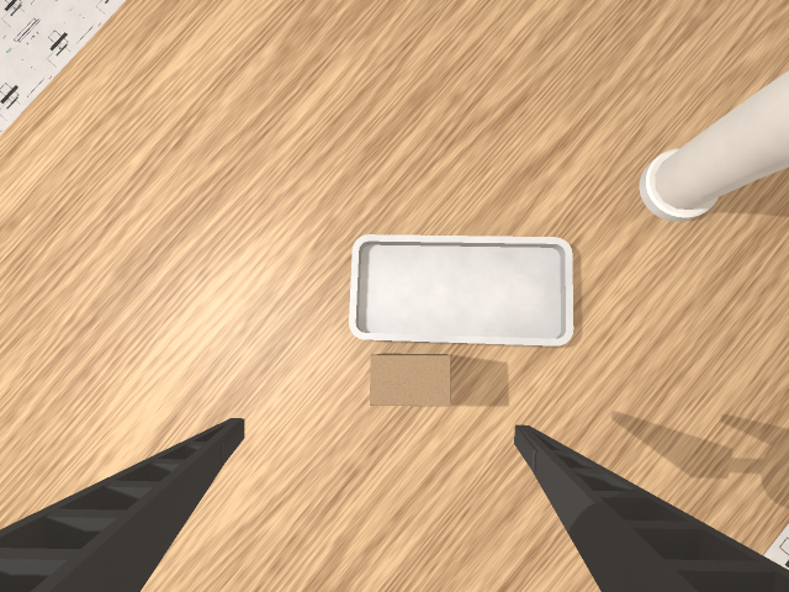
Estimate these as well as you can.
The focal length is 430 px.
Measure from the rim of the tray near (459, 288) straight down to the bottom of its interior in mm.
around 20 mm
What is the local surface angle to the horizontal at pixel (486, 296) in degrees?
around 0°
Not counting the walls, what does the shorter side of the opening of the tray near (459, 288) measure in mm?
around 116 mm
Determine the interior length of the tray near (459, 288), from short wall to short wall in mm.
around 254 mm
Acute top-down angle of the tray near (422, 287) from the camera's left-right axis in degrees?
around 2°
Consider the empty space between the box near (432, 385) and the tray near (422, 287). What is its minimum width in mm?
around 14 mm
